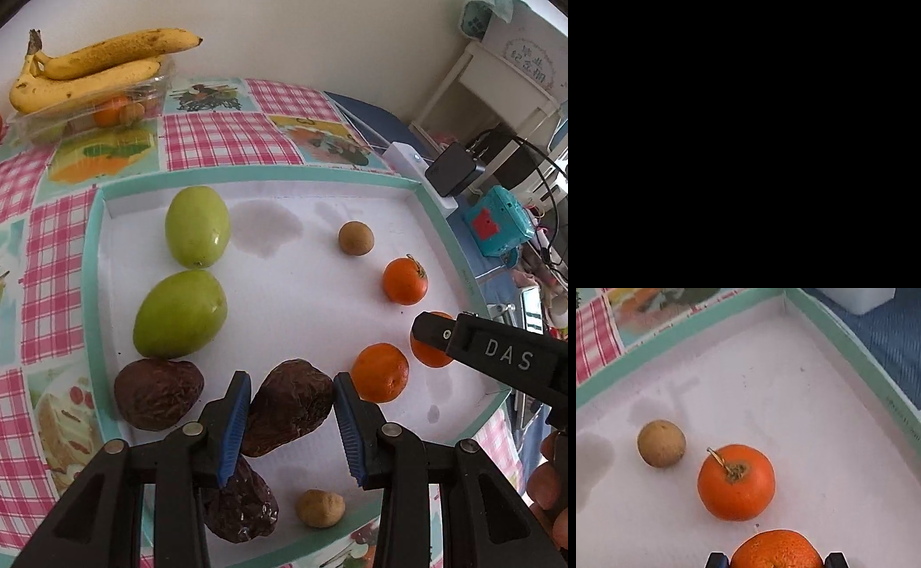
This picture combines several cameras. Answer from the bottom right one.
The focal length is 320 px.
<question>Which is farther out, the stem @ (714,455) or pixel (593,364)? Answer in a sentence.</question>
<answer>Of the pair the stem @ (714,455) and pixel (593,364), the one farther out is pixel (593,364).</answer>
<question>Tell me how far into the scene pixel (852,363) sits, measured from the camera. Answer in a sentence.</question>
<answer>Looking through the camera, pixel (852,363) is about 6.6 inches away.</answer>
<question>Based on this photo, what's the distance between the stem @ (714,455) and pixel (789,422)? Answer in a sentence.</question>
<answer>The Euclidean distance from the stem @ (714,455) to pixel (789,422) measures 2.1 inches.</answer>
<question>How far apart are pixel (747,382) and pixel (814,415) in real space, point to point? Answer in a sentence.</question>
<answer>The Euclidean distance from pixel (747,382) to pixel (814,415) measures 1.8 inches.</answer>
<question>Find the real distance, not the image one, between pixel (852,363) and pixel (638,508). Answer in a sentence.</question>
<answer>Measured in 3D, the distance from pixel (852,363) to pixel (638,508) is 5.6 inches.</answer>
